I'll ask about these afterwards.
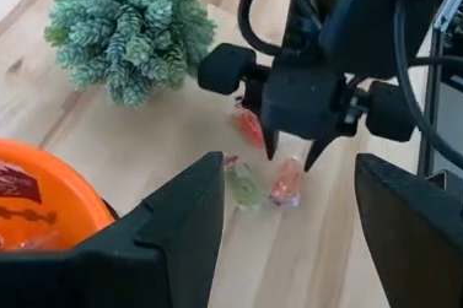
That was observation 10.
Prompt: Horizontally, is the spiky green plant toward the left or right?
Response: left

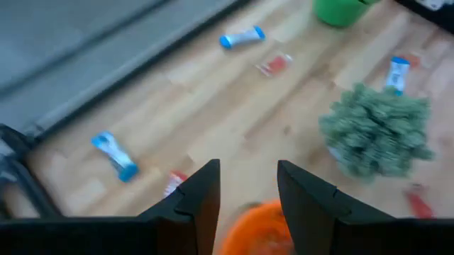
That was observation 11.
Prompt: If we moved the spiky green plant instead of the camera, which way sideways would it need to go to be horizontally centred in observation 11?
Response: left

